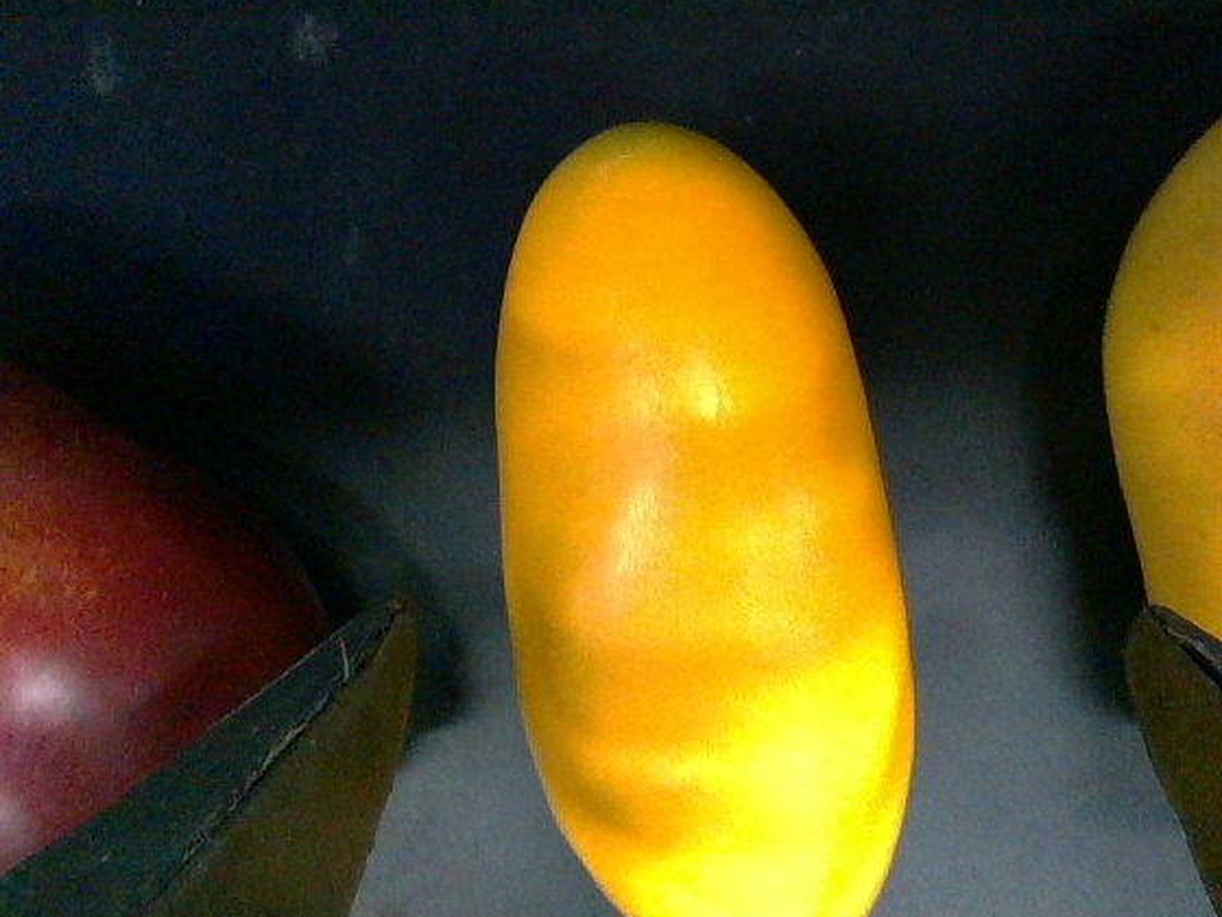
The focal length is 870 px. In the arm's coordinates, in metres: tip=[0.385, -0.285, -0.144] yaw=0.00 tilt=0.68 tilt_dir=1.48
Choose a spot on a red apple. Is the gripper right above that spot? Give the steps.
Red apple: at (108, 621)
Spot straight below the gripper: (759, 628)
Gap right in the picture ≈ -0.081 m
Gap up in the picture ≈ 0.000 m
Picture right, in the arm's axes = (cos(yaw), sin(yaw)) = (cos(0.00), sin(0.00)) = (1.000, 0.000)
Picture up, in the arm's axes = (-sin(yaw), cos(yaw)) = (0.000, 1.000)
Move = gap right × picture right + gap up × picture up = -0.081 × (1.000, 0.000) + 0.000 × (0.000, 1.000) = (-0.081, 0.000) m
Goal = tip + move = (0.385, -0.285) + (-0.081, 0.000) = (0.304, -0.285) m
Length of the move = √((-0.081)² + 0.000²) = 0.081 m
Lined up (within 0.02 m)? 0.081 ≥ 0.02, so no
